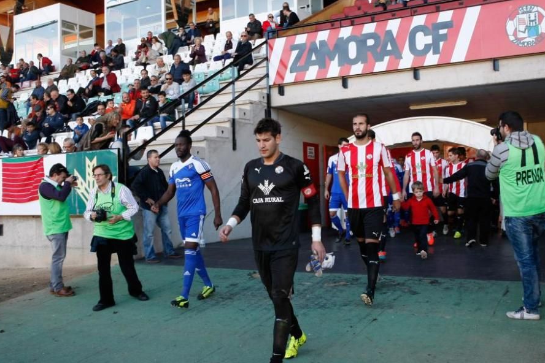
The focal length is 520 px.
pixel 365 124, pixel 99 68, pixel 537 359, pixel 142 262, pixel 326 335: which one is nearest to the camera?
pixel 537 359

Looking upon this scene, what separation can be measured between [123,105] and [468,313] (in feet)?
32.3

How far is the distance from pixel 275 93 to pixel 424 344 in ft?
30.0

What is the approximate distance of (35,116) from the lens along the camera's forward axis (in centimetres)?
1469

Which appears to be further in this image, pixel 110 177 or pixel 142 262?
pixel 142 262

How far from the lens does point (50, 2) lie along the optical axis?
3085 centimetres

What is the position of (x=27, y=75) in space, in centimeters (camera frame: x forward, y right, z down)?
(2198, -1034, -450)

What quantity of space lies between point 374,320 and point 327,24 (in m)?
9.15

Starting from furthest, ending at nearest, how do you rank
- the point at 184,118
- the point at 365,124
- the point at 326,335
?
the point at 184,118 > the point at 365,124 > the point at 326,335

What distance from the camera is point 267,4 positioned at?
2069 centimetres

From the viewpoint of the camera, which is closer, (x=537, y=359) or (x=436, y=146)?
(x=537, y=359)

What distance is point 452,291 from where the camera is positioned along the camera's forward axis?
5641 mm

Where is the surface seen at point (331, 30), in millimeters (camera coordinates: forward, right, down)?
(11718, 1334, -3394)

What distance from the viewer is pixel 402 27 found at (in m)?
11.2

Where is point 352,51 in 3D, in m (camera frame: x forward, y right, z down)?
(11.62, 1.79, -2.91)

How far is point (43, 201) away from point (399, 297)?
4.71 meters

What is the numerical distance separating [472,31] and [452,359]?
8484mm

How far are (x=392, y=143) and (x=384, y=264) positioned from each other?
14.7ft

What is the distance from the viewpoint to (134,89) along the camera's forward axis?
44.1ft

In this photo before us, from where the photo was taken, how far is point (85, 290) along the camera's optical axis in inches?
281

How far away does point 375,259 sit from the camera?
5.48m

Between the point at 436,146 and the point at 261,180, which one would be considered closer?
the point at 261,180

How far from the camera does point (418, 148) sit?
10069 mm
